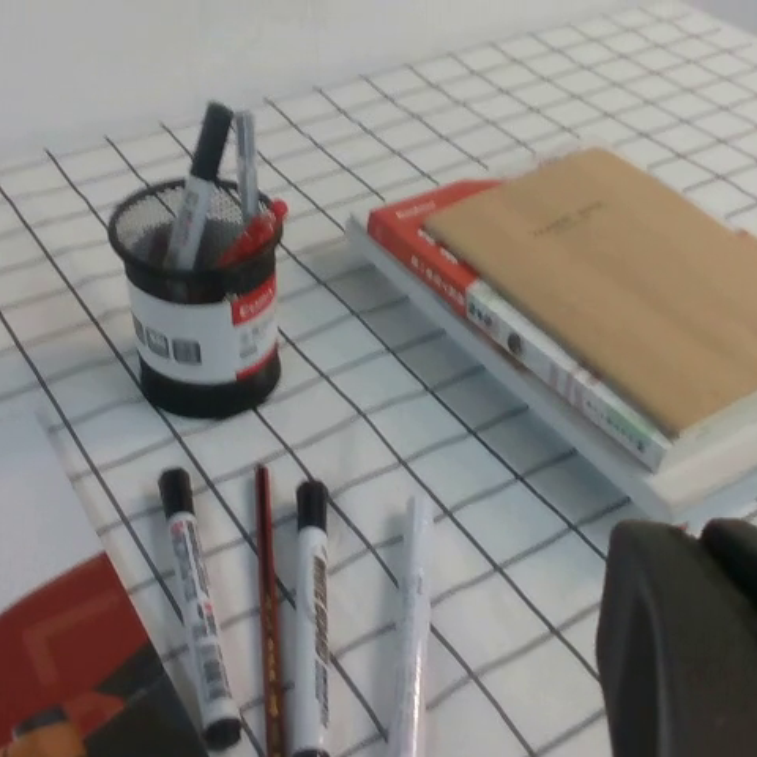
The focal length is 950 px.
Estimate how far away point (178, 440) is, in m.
0.514
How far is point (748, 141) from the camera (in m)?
0.744
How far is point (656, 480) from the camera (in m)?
0.447
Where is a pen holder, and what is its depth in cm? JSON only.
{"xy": [204, 322], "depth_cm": 48.4}
